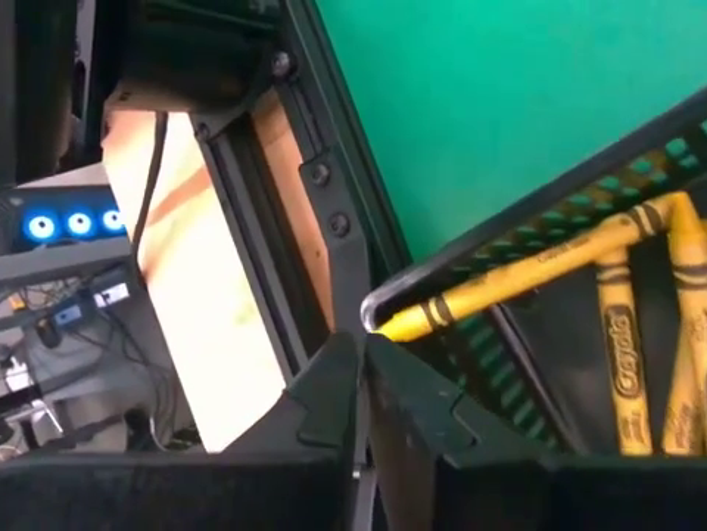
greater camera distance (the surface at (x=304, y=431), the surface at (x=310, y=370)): The surface at (x=310, y=370)
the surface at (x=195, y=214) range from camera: 26 cm
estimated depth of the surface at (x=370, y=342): 10 cm
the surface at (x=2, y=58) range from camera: 9 cm
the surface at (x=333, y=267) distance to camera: 17 cm
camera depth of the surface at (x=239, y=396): 26 cm
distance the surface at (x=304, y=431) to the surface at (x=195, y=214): 22 cm
